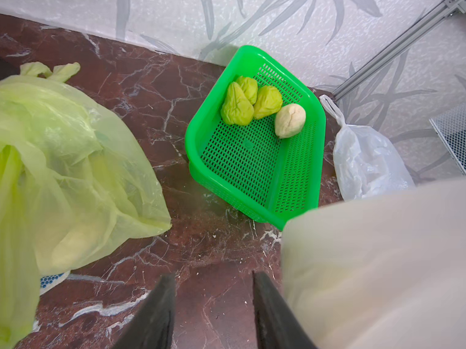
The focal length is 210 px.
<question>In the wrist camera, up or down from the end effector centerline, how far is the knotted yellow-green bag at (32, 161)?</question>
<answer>up 23 mm</answer>
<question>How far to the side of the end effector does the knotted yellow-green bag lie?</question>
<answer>left 133 mm</answer>
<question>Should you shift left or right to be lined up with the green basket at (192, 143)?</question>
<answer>left</answer>
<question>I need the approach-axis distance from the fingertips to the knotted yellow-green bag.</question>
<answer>73 mm</answer>
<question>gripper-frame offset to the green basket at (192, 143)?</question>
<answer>left 33 mm, down 24 mm, forward 235 mm</answer>
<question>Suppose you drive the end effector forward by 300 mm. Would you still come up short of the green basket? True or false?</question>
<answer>false</answer>
